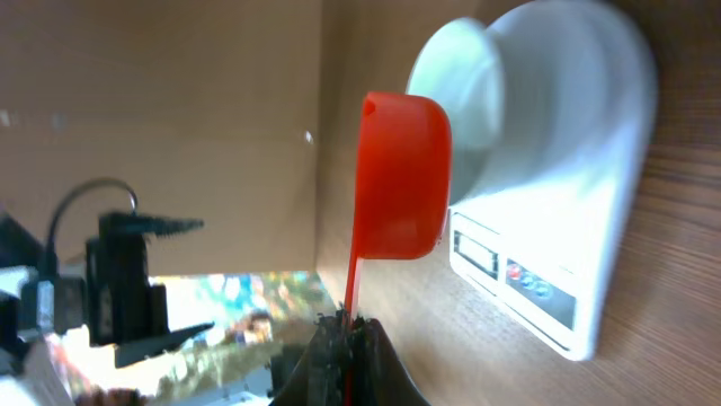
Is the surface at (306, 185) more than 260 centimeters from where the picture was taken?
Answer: No.
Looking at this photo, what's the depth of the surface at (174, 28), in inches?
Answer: 35.2 inches.
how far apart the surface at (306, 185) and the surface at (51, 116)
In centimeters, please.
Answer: 63.2 centimeters.
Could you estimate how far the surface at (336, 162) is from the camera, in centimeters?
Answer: 85.1 centimeters.
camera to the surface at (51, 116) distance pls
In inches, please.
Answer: 33.9 inches.
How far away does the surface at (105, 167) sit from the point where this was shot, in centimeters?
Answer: 90.9 centimeters.
